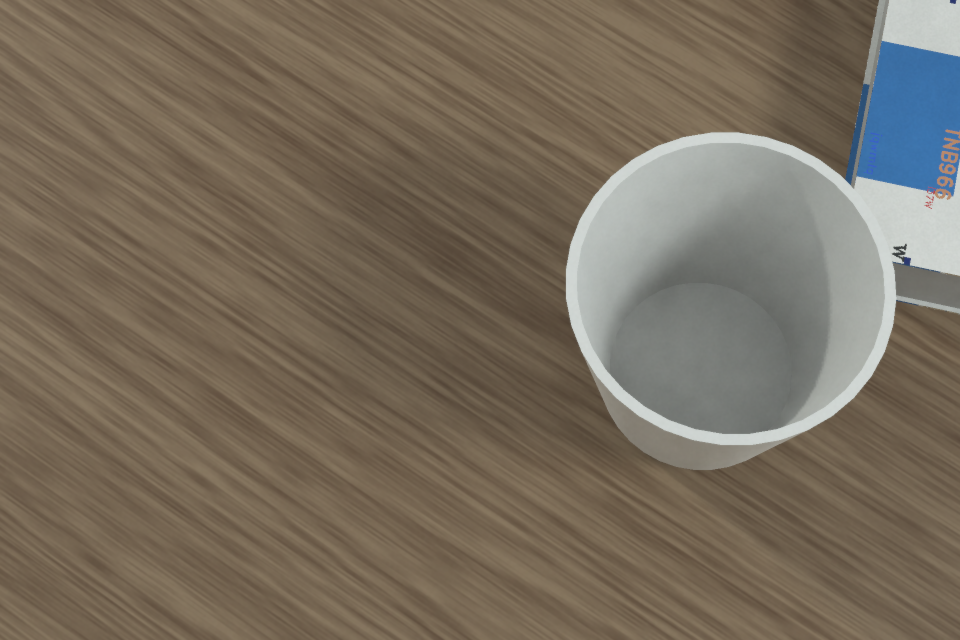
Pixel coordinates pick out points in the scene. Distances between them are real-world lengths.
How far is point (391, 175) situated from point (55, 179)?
0.11 m

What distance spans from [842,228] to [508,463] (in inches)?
4.98

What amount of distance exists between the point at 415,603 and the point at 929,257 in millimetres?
183

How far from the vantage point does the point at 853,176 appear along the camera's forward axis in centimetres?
61.6

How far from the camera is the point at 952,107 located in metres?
0.59

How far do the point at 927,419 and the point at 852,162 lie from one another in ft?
0.28

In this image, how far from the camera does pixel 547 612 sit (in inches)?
22.84

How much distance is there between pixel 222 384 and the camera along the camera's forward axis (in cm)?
60.2

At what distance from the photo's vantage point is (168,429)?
598 mm

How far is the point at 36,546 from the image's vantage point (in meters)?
0.59

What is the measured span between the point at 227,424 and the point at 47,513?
0.06m

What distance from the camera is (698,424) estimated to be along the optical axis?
59.3 cm

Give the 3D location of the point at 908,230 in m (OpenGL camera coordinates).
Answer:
(0.127, 0.026, -0.581)

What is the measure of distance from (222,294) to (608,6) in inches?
6.18

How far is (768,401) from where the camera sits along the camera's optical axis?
1.951ft

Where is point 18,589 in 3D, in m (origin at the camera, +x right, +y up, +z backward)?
(-0.137, -0.080, -0.584)

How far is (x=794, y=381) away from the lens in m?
0.59

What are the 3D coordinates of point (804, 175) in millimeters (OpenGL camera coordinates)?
(89, 40, -536)
